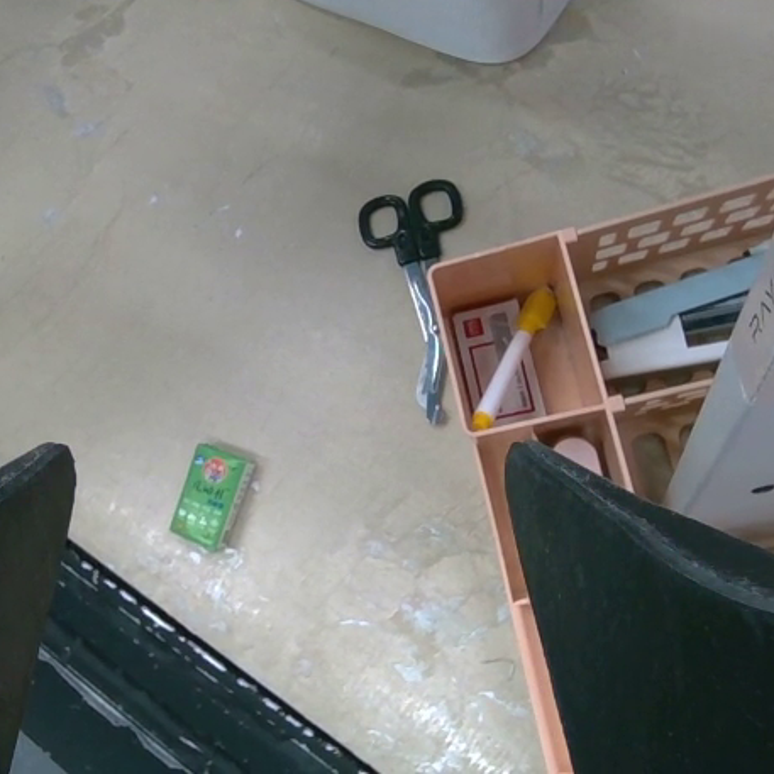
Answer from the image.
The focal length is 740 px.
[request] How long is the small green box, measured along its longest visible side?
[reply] about 5.7 cm
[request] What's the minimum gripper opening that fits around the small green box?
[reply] about 3.5 cm
